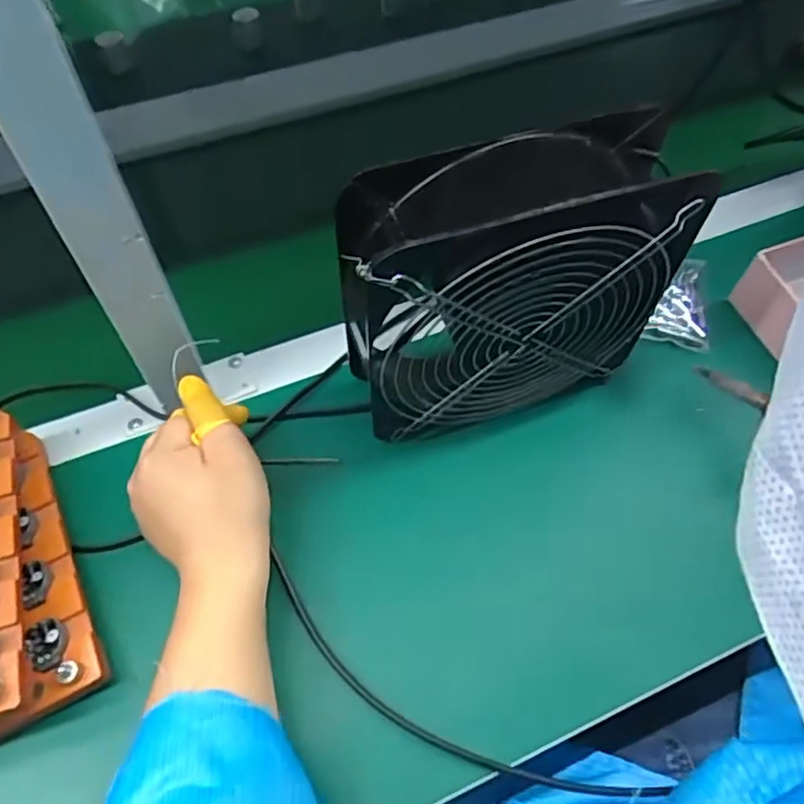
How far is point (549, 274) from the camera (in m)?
0.384
